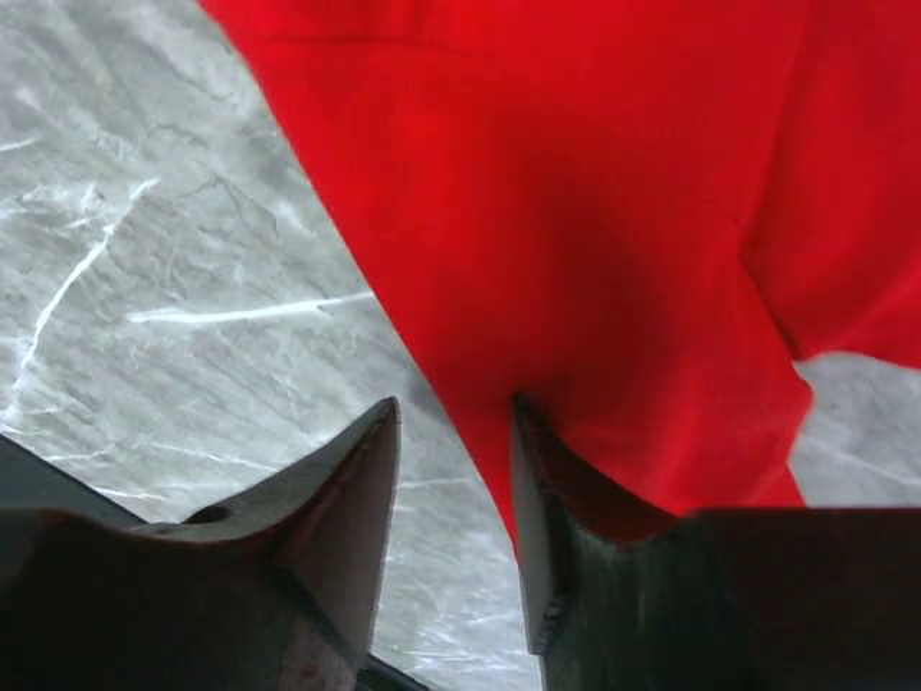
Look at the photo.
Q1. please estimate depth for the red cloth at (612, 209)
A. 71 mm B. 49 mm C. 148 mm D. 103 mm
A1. D

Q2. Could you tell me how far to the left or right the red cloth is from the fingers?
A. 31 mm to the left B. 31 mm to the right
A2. B

